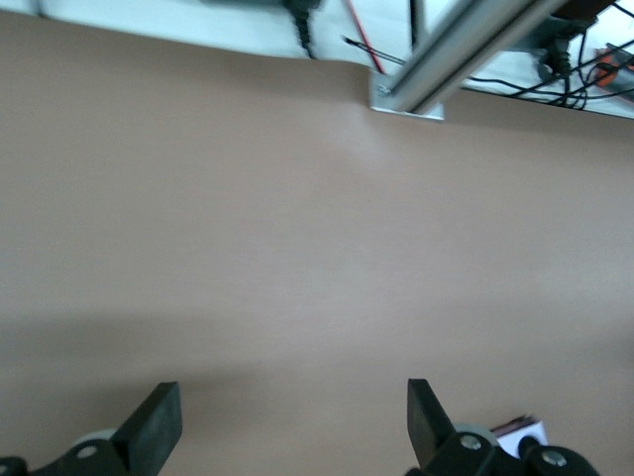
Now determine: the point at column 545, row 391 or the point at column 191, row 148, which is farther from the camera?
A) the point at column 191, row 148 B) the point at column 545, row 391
B
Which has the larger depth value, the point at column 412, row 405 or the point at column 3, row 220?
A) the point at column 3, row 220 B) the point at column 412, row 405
A
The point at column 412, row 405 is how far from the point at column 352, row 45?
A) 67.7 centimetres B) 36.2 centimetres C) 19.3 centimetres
B
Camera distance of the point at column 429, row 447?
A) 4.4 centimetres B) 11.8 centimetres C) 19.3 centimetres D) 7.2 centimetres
B
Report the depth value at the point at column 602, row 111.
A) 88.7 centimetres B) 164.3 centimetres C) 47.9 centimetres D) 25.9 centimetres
C
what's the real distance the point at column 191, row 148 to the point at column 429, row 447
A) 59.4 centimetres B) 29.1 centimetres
B
